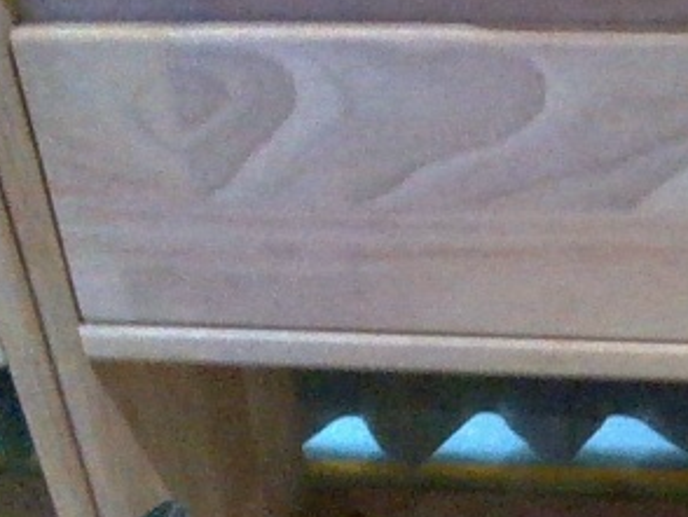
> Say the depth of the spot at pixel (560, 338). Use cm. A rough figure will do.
It's about 40 centimeters away.
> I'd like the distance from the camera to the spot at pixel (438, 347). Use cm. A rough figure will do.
Estimated at 41 centimeters.
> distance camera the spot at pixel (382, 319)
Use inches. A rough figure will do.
About 16 inches from the camera.
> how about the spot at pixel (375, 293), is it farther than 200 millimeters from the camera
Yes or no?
Yes
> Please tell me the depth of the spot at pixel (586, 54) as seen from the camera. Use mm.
Its depth is about 336 millimeters.
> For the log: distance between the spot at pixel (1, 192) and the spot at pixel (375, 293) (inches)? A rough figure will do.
They're about 6 inches apart.
